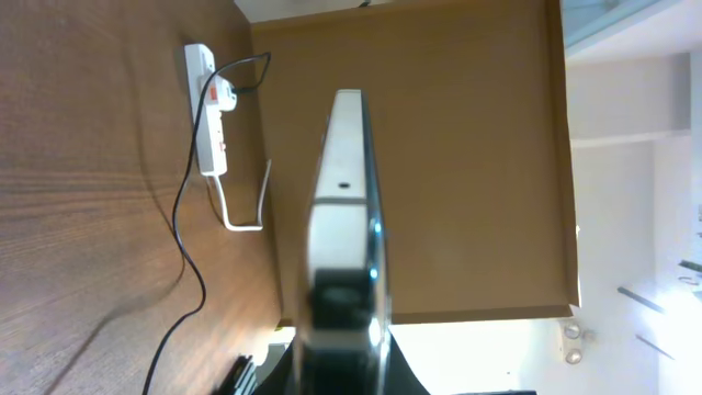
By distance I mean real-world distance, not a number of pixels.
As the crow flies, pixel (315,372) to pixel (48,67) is 15 inches.
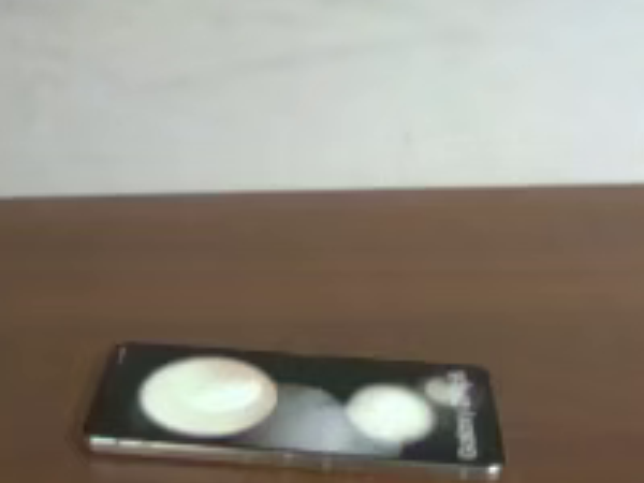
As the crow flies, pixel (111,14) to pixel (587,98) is 11 inches.
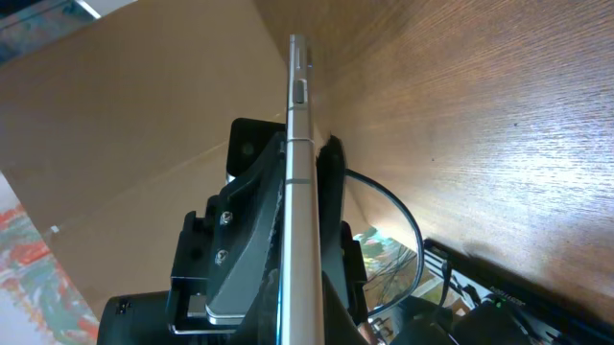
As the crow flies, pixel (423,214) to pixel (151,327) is 17 inches.
